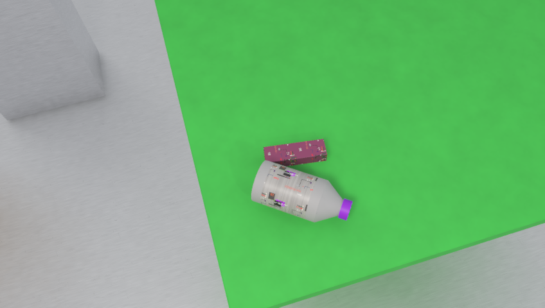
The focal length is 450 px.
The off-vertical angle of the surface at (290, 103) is 90°.
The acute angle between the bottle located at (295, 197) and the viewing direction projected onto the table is 65°.
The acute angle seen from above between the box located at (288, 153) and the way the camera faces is 86°.
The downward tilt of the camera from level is 60°.
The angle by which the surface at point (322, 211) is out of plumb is 29°.
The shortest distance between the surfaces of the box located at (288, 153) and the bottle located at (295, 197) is 0.3 in.
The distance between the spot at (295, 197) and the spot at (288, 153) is 4.0 in.
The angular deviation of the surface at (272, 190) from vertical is 51°.
